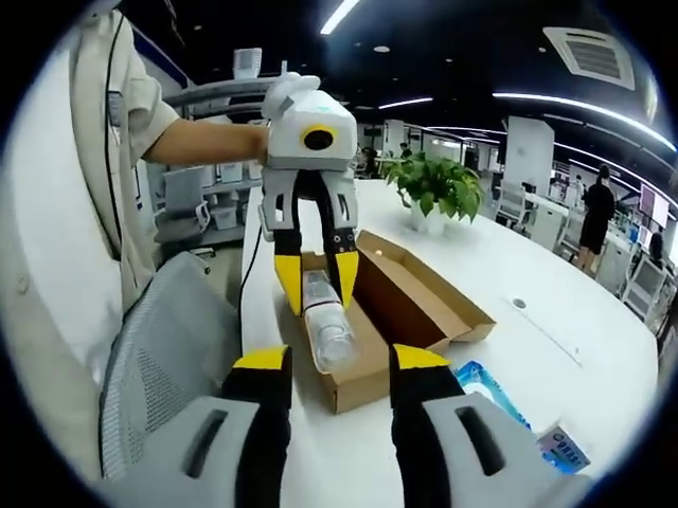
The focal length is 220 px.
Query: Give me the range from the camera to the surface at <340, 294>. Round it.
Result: 18 centimetres
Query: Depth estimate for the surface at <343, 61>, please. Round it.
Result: 296 centimetres
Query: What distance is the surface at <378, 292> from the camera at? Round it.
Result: 39 centimetres
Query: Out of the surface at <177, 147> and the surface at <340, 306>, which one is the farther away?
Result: the surface at <177, 147>
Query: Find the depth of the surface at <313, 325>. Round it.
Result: 14 centimetres
